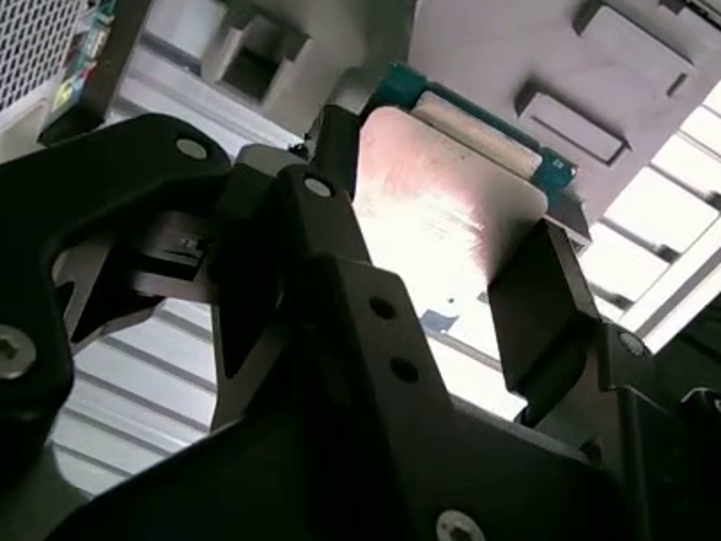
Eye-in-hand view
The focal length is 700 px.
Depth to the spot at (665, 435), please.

9.6 centimeters

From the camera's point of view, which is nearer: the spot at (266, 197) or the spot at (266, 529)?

The spot at (266, 529)

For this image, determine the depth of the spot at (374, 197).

14.8 centimeters

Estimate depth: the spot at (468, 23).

32.2 centimeters

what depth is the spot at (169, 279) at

11.0 centimeters

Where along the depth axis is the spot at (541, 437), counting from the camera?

9.4 centimeters

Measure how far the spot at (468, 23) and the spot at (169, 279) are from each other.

25.5 centimeters

